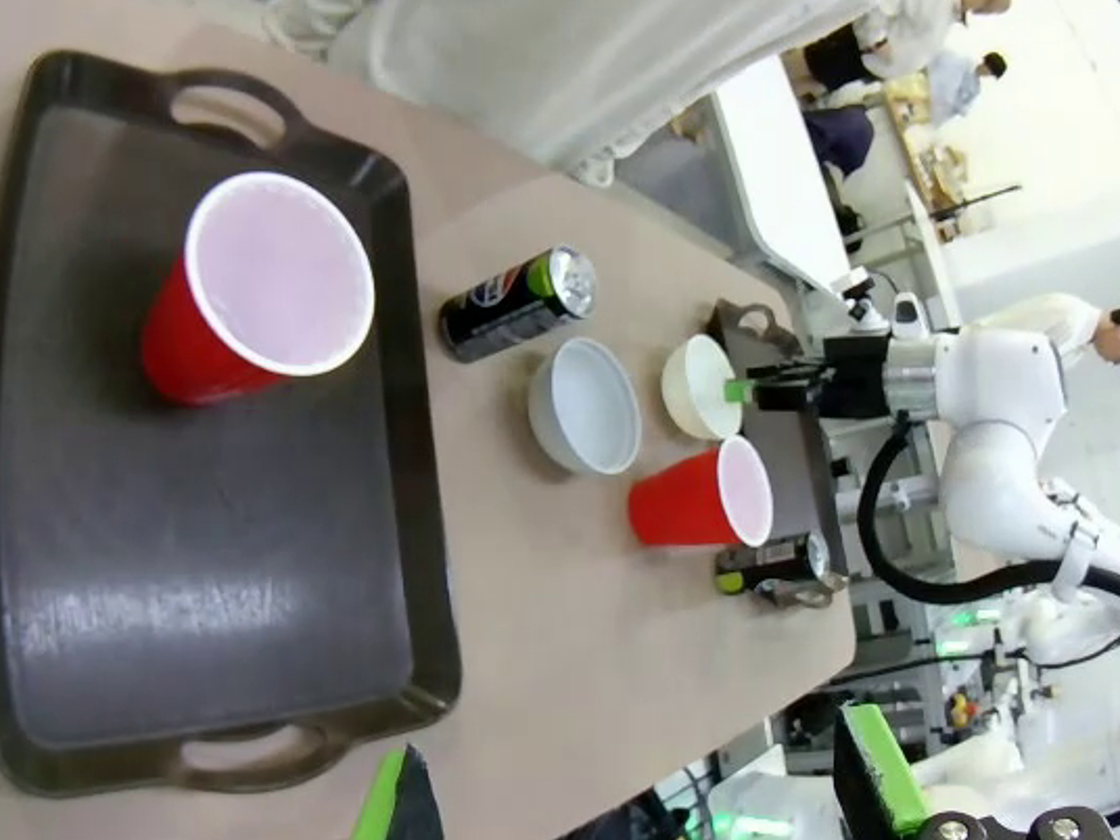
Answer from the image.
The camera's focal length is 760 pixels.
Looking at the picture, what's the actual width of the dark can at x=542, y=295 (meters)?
0.050 m
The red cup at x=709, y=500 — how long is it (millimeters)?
126 mm
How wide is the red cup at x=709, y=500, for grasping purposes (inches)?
3.1 in
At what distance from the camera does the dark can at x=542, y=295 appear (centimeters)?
48.1 cm
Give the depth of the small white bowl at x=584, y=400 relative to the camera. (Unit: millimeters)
633 mm
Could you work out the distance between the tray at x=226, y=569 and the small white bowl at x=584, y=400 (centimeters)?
34.3 cm
